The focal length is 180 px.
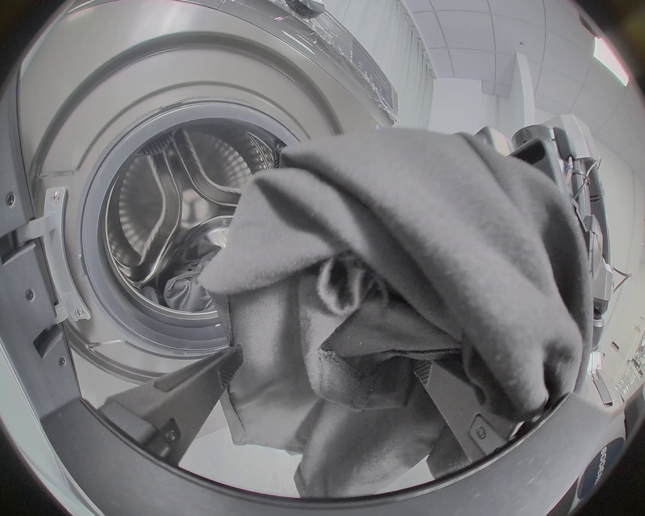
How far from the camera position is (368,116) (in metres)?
0.257

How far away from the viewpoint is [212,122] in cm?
13.0

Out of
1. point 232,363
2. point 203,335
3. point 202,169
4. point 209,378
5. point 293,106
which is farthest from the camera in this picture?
point 202,169

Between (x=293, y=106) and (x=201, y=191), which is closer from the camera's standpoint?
(x=293, y=106)

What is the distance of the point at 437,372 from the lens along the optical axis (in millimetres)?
65

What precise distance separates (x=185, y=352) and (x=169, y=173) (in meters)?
0.364

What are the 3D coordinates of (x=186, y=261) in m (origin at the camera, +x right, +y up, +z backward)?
(-0.359, -0.009, -0.399)

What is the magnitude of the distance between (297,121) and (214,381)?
0.265 meters

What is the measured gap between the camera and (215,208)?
397 millimetres

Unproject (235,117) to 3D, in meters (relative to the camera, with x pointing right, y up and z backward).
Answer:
(-0.086, 0.140, -0.136)

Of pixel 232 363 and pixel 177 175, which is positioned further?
pixel 177 175

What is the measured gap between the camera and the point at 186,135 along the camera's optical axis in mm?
291

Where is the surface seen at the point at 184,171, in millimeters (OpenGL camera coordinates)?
(-309, 195, -311)

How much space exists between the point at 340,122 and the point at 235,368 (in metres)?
0.312

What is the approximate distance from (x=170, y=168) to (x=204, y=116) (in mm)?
291

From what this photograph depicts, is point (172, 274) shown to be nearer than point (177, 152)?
No

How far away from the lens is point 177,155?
289 mm

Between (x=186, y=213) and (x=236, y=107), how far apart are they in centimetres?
32.2

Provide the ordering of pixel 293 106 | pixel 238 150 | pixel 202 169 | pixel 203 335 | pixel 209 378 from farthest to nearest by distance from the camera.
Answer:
pixel 238 150 > pixel 202 169 > pixel 203 335 > pixel 293 106 > pixel 209 378

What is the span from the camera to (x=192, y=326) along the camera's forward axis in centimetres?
23.3

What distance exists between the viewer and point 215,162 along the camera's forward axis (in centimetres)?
36.5

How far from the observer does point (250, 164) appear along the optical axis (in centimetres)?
45.2

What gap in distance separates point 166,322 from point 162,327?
0.027 meters
